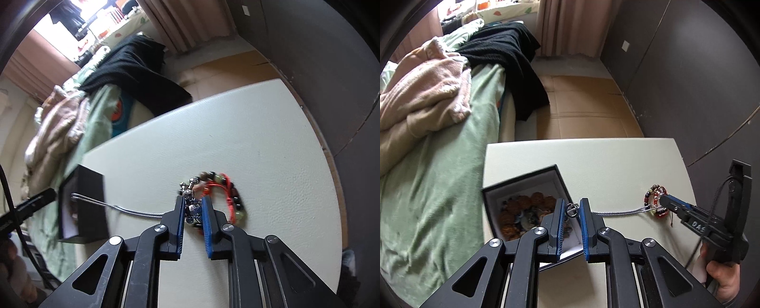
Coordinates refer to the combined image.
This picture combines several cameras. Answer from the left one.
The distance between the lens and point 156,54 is 31.2 inches.
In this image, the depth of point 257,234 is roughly 4.4 inches.
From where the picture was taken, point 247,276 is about 1.7 inches away.
